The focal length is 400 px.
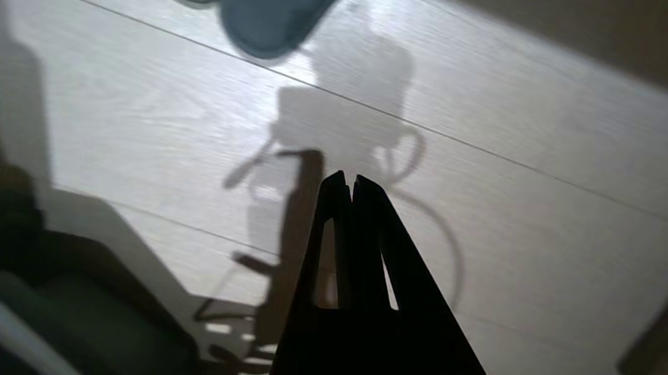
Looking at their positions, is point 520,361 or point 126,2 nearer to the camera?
point 126,2

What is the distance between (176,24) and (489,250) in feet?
1.366

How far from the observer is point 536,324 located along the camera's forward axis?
0.509 metres

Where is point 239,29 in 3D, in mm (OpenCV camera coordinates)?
(-84, -140, 357)

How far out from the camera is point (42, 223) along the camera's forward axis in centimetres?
43.9

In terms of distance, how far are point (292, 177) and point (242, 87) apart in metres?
0.107

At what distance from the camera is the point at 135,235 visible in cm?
45.0

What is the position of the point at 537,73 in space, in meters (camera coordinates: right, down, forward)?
(0.206, -0.115, 0.414)

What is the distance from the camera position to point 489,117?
42.6 cm

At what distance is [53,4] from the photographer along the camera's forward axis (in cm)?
37.4

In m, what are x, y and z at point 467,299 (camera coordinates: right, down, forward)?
(0.163, 0.138, 0.493)

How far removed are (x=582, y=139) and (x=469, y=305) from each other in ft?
0.753

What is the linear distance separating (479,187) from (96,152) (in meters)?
0.419

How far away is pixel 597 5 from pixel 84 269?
620 millimetres

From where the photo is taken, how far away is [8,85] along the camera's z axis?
0.394 meters

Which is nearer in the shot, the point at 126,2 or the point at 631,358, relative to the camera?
the point at 126,2

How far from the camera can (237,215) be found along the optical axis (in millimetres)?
448

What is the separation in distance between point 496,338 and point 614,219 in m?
0.201

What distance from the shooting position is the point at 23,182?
1.398 ft

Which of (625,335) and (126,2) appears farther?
(625,335)

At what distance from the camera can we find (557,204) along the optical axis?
18.05 inches
